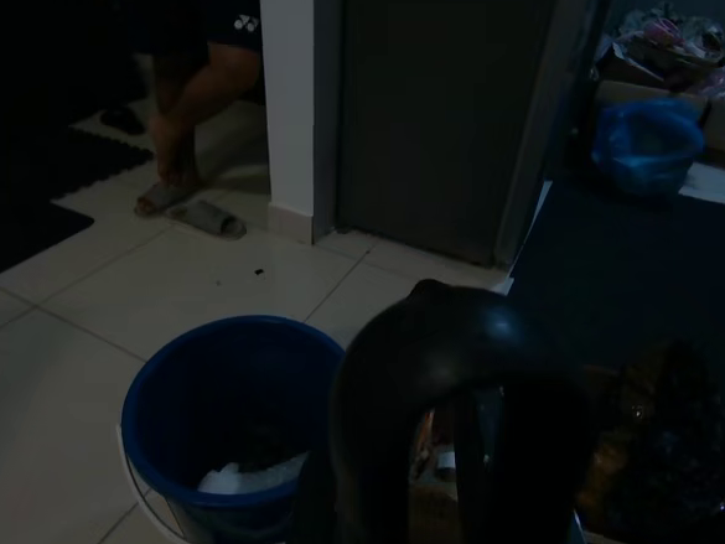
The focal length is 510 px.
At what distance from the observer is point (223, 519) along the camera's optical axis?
55.5 cm

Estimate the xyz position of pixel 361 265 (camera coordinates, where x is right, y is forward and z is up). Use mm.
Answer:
(-5, 1326, 17)

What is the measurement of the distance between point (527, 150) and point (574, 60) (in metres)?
0.210

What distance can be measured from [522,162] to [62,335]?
1087mm

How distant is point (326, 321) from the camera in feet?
3.763

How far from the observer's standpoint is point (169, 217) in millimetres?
1482

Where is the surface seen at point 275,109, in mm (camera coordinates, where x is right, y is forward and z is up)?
(-213, 1211, 398)

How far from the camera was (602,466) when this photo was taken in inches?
28.16

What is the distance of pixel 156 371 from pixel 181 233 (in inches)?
32.35

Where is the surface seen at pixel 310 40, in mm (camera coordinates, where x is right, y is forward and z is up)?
(-114, 1069, 503)

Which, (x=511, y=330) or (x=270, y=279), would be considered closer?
(x=511, y=330)

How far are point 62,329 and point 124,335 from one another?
0.463ft

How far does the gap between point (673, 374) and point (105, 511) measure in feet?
2.861

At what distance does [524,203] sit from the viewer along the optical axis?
3.859 feet

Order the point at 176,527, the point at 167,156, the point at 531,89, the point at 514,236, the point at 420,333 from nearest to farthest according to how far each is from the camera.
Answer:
the point at 420,333, the point at 176,527, the point at 531,89, the point at 514,236, the point at 167,156

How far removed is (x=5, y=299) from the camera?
3.838 ft

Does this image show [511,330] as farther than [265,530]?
No

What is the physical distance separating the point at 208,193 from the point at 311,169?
19.88 inches

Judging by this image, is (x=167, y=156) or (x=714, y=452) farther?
(x=167, y=156)

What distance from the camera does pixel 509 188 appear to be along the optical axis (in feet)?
3.860

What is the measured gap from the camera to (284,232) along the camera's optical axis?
1418 millimetres

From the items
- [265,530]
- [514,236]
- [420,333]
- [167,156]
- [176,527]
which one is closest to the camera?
[420,333]

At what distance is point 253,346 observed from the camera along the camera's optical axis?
75.6cm
